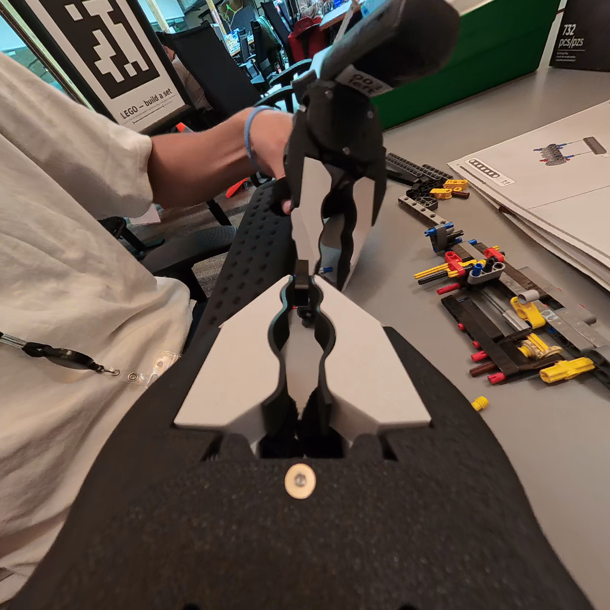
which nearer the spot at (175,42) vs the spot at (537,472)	The spot at (537,472).
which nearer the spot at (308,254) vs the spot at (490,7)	The spot at (308,254).
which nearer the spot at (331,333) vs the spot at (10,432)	The spot at (331,333).
